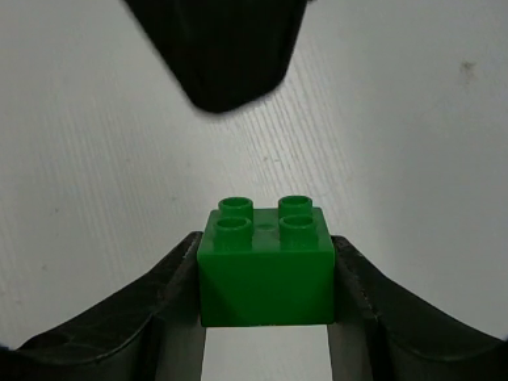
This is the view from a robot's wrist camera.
**How wide must the gripper open to fit around the green brick near 265,260?**
1.2 inches

